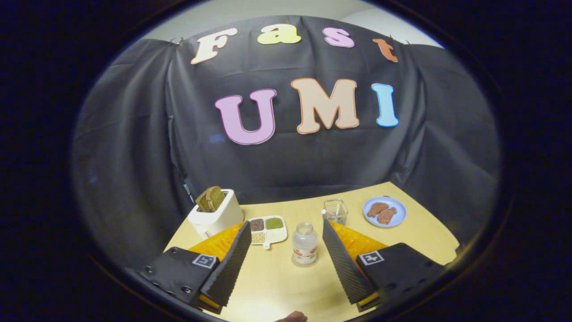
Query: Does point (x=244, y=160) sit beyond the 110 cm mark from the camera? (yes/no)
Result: no
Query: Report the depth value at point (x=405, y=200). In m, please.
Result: 0.534 m
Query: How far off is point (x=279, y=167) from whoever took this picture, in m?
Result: 0.721 m
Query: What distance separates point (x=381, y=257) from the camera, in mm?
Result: 58 mm
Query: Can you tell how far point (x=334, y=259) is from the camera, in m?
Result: 0.093 m
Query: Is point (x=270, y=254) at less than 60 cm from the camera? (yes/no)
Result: yes
